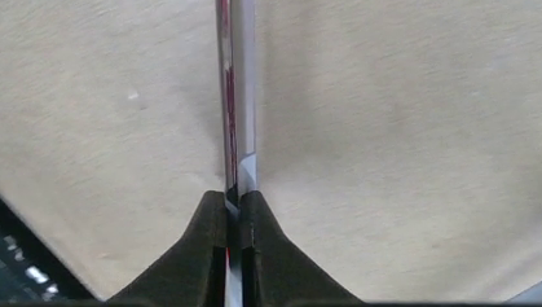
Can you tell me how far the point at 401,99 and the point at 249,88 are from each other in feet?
0.123

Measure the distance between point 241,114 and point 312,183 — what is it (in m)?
0.028

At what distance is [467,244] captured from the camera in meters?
0.162

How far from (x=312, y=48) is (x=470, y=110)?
0.041 meters

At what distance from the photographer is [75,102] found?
0.148 meters

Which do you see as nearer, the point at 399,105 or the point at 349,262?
the point at 399,105

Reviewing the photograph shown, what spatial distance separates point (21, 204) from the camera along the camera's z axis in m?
0.173

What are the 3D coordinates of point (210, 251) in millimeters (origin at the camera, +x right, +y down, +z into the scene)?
(-11, 17, 98)

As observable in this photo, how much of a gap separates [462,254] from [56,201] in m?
0.123

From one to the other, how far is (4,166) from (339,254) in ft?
0.343

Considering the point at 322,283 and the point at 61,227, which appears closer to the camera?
the point at 322,283

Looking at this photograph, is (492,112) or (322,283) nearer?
(322,283)

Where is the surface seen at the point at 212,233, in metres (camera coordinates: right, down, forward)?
(-0.011, 0.015, 0.108)

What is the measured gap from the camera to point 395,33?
12.8 centimetres

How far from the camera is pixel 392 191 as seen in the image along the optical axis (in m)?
0.154

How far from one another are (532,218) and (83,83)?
4.92 inches

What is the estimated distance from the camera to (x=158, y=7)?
13.0 cm

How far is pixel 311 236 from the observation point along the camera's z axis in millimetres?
167

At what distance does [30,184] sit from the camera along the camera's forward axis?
0.168 metres

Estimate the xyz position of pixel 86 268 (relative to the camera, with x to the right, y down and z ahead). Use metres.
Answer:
(-0.063, 0.039, 0.187)

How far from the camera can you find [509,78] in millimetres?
131

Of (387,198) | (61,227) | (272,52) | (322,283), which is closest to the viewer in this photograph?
(322,283)

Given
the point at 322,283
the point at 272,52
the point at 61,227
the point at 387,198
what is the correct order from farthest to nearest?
the point at 61,227 → the point at 387,198 → the point at 272,52 → the point at 322,283
